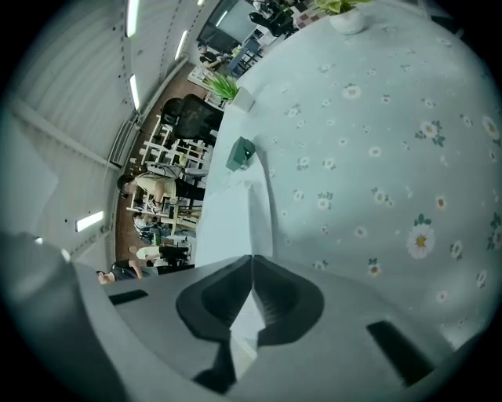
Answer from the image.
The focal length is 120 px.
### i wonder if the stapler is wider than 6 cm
no

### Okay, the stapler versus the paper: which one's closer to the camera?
the stapler

